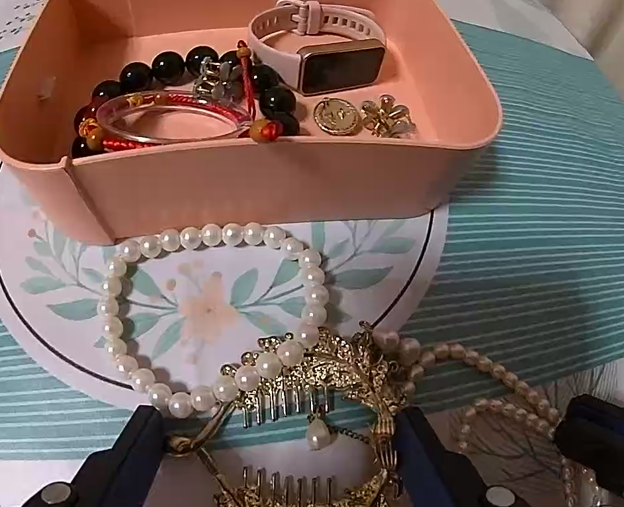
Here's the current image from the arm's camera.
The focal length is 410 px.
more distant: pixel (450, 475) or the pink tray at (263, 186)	pink tray at (263, 186)
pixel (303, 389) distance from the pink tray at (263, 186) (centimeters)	6.4
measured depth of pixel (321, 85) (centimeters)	17.2
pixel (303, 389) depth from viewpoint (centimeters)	12.2
